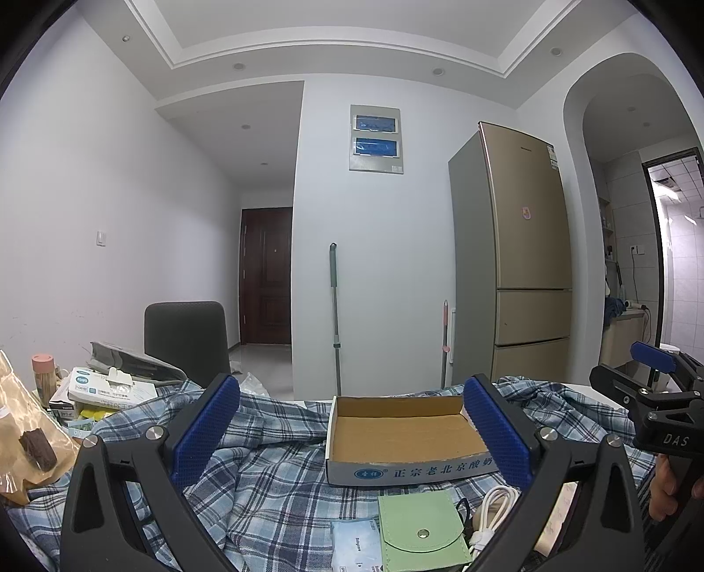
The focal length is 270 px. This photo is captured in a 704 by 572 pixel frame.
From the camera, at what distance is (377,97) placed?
1.459 metres

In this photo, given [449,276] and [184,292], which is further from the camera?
[184,292]

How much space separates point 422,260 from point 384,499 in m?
1.423

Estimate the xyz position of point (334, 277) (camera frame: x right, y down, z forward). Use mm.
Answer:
(-95, -104, 1463)

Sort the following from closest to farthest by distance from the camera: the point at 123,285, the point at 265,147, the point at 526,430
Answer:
the point at 526,430, the point at 123,285, the point at 265,147

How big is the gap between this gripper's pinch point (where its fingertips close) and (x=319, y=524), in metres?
0.204

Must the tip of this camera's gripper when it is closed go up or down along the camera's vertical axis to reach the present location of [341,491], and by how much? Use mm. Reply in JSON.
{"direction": "down", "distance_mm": 186}

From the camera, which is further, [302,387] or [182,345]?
[302,387]

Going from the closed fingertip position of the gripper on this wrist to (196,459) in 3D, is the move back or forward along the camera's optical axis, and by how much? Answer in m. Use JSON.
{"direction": "back", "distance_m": 0.065}

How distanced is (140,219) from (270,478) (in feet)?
7.038

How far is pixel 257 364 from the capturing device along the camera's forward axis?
122.61 inches

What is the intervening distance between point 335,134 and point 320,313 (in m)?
1.096

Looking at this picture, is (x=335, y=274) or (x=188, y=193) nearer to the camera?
(x=335, y=274)

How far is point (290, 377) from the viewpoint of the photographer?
2748 mm

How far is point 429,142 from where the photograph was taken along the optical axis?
149.2 cm

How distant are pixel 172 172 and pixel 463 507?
9.163 ft

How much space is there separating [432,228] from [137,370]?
5.038 ft

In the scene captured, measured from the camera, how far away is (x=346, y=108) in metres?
1.449

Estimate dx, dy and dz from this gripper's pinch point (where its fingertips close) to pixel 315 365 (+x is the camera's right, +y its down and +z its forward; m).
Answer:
(-0.206, 0.353, 1.356)

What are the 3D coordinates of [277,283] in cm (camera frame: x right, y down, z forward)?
(-113.4, -20.6, 402.0)

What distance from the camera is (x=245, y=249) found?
399.4 cm

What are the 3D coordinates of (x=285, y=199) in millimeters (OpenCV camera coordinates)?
(-1041, -1539, 3991)

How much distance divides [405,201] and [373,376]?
3.388ft

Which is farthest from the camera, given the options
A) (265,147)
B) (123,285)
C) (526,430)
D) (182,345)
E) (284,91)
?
(265,147)

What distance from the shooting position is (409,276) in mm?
1512

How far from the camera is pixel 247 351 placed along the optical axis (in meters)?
3.653

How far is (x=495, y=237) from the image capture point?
104.6 cm
